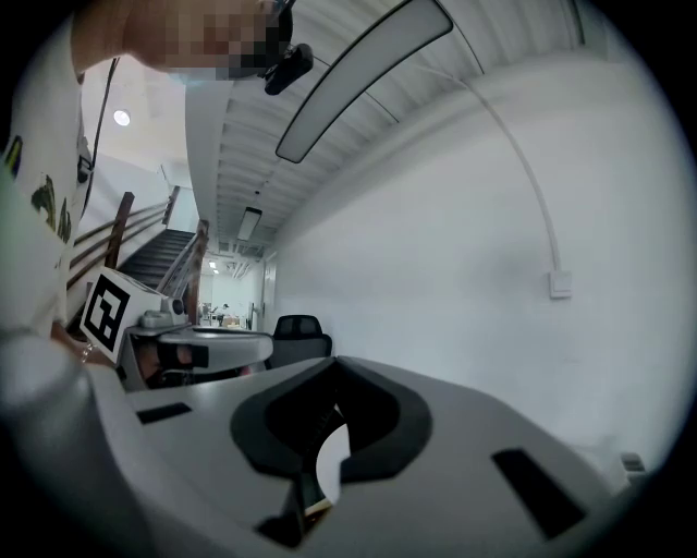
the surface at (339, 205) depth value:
139.3 cm
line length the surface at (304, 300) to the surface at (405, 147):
161.2 cm
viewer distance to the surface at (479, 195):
55.8 cm
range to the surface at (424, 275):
75.6 cm
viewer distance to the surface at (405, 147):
88.3 cm
